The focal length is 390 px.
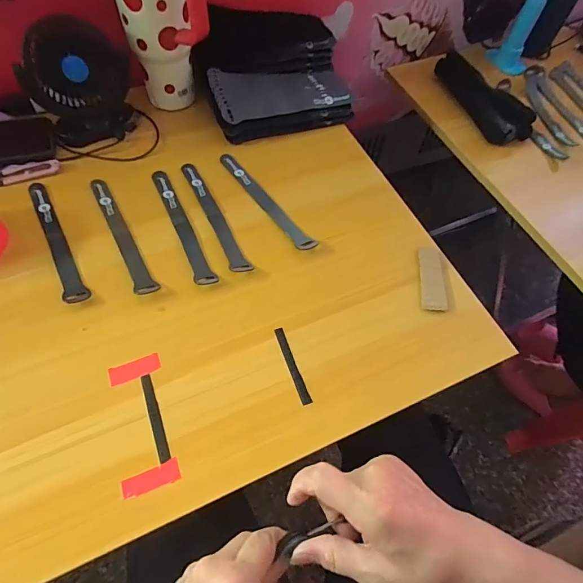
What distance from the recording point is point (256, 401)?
15.24 inches

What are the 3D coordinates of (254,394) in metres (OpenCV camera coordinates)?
(-0.037, 0.103, 0.390)

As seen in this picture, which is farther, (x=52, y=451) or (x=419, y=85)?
(x=419, y=85)

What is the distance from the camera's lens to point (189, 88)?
57.3 centimetres

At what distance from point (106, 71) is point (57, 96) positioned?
0.228 ft

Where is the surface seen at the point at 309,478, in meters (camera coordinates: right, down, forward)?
(0.013, 0.129, 0.272)

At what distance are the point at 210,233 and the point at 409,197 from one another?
3.149 feet

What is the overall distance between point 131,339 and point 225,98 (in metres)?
0.349

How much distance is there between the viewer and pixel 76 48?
473mm

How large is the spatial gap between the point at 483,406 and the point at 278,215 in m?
0.787

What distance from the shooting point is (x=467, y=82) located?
0.671 meters

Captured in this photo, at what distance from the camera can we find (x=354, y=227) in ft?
1.597

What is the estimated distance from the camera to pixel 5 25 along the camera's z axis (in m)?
0.493

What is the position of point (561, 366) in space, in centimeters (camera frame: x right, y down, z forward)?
(56.3, 15.6, 81.9)

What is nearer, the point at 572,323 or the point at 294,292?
the point at 294,292

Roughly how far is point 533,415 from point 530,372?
0.447 ft

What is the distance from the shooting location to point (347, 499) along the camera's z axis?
0.847 feet

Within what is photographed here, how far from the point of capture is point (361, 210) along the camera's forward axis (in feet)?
1.637

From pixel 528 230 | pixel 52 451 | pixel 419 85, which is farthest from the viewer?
pixel 419 85

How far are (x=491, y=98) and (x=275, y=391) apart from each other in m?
0.600

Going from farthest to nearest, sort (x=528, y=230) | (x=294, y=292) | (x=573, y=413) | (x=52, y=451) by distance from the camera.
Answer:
(x=573, y=413), (x=528, y=230), (x=294, y=292), (x=52, y=451)

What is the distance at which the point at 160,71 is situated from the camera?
1.772 ft

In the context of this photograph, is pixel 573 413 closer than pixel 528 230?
No
